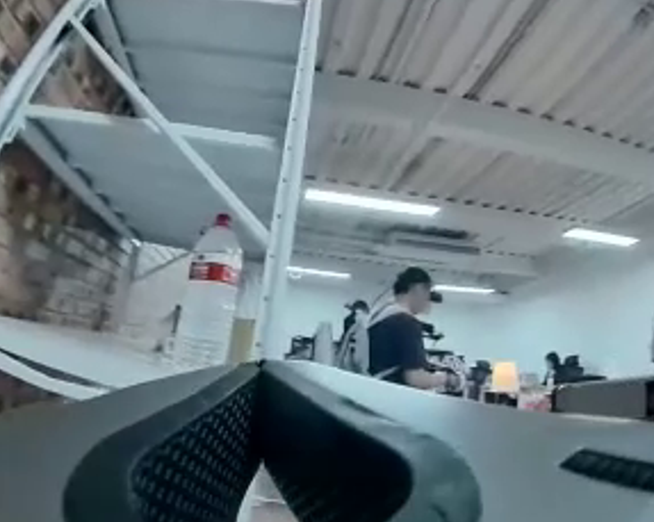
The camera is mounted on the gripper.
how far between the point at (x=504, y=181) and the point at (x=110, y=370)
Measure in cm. The distance separating the point at (x=504, y=181) and the point at (x=110, y=370) is roughly 405 centimetres.
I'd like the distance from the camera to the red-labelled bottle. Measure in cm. Looking through the camera, the red-labelled bottle is about 67 centimetres away.
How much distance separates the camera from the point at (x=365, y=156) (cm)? The camera sees the point at (x=365, y=156) at a depth of 340 centimetres.
